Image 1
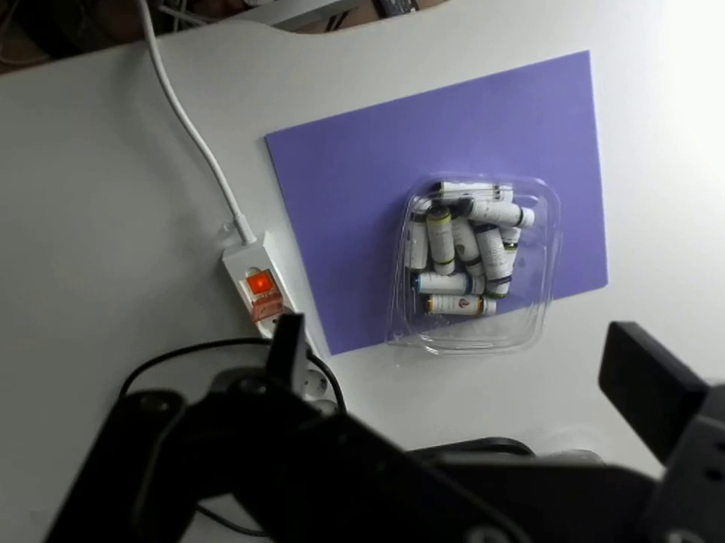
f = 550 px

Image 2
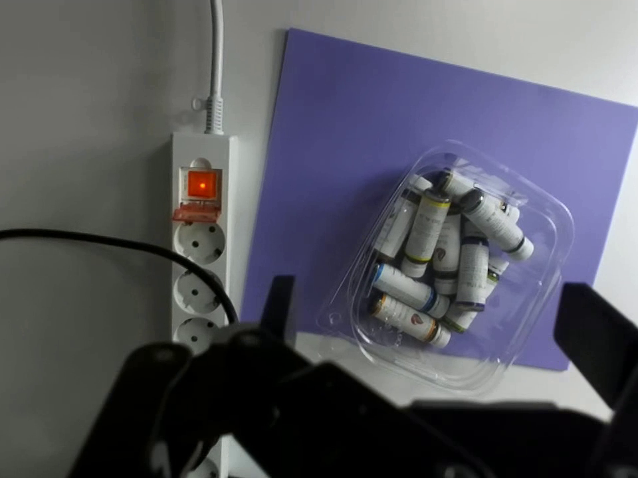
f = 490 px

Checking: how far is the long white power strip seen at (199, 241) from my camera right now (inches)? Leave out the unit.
16.2
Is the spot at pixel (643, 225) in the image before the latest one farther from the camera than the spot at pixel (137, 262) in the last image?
yes
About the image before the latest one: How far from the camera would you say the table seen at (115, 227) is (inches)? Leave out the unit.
21.9
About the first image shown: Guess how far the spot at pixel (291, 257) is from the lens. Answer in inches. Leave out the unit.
23.1
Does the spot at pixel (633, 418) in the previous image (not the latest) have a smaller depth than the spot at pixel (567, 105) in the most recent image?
yes
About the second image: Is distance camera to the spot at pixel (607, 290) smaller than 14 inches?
no
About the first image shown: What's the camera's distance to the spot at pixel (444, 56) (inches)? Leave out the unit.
20.9
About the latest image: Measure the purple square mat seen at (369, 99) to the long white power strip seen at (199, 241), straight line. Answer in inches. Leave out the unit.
7.4
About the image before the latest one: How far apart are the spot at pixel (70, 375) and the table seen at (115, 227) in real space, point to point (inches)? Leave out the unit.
7.3
